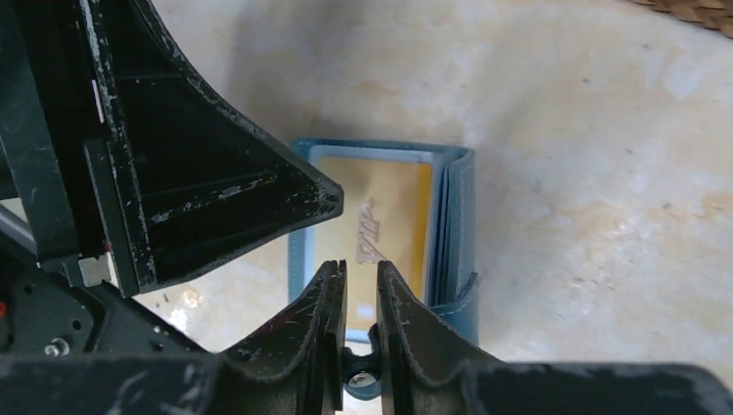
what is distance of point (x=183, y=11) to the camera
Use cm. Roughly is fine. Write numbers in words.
twenty-three centimetres
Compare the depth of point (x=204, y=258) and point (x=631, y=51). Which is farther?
point (x=631, y=51)
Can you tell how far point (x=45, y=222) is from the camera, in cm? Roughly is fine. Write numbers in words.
twelve centimetres
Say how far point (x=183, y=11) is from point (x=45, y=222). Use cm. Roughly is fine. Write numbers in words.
fifteen centimetres
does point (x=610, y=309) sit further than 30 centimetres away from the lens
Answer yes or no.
no
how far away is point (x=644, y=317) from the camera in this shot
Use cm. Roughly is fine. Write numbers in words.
twenty centimetres
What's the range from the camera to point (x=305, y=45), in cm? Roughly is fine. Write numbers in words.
twenty-two centimetres
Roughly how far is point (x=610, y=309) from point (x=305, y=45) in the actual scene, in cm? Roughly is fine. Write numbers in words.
nineteen centimetres
